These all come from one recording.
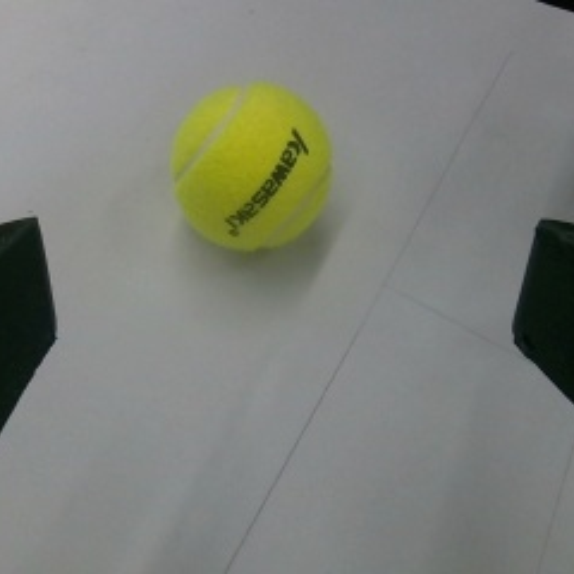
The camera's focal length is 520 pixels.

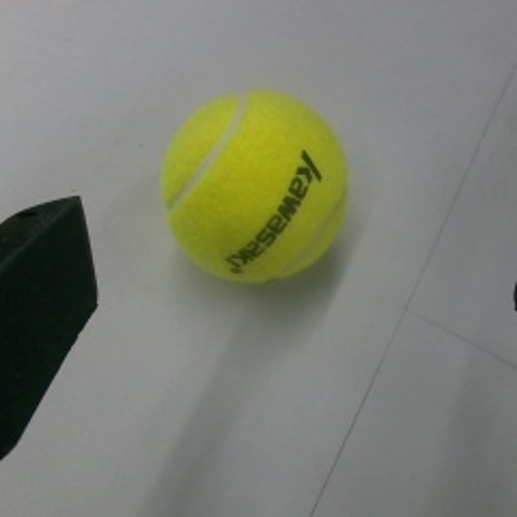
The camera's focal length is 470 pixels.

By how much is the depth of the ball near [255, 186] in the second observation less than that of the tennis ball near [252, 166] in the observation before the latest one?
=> 47 mm
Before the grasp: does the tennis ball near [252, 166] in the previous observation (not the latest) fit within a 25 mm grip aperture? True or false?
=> False
